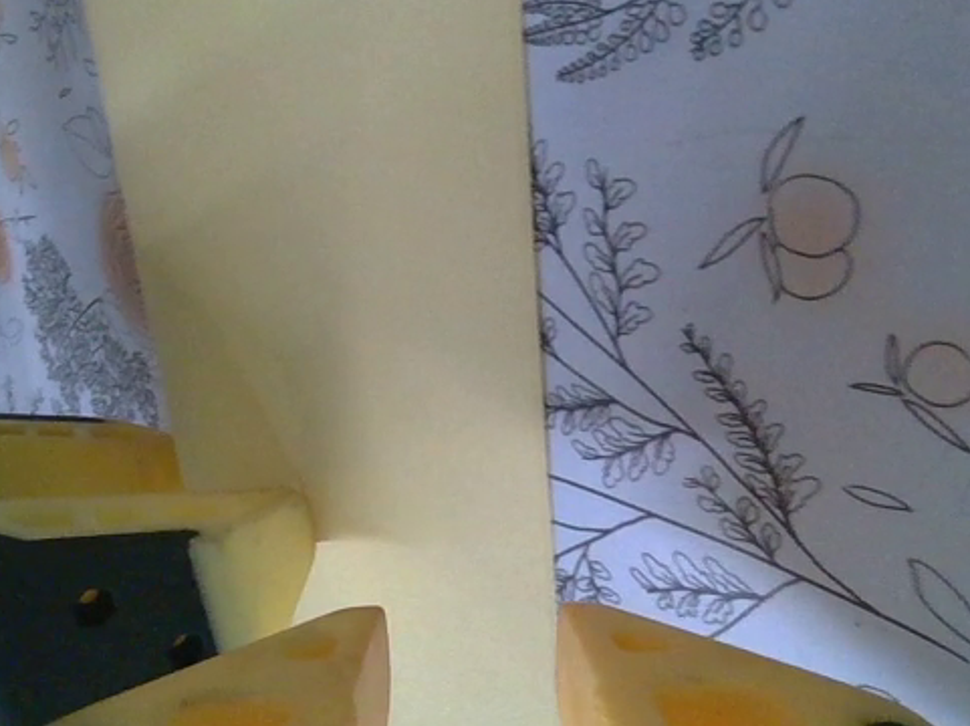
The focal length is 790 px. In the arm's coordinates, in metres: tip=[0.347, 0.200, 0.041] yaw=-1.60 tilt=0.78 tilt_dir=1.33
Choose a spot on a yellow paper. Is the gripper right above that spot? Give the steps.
Yellow paper: at (311, 71)
Spot straight below the gripper: (610, 545)
Gap right in the picture ≈ -0.059 m
Gap up in the picture ≈ 0.067 m
Picture right, in the arm's axes = (cos(yaw), sin(yaw)) = (cos(-1.60), sin(-1.60)) = (-0.029, -1.000)
Picture up, in the arm's axes = (-sin(yaw), cos(yaw)) = (1.000, -0.029)
Move = gap right × picture right + gap up × picture up = -0.059 × (-0.029, -1.000) + 0.067 × (1.000, -0.029) = (0.069, 0.057) m
Goal = tip + move = (0.347, 0.200) + (0.069, 0.057) = (0.416, 0.257) m
Distance to move = √(0.069² + 0.057²) = 0.089 m
Lined up (within 0.02 m)? 0.089 ≥ 0.02, so no
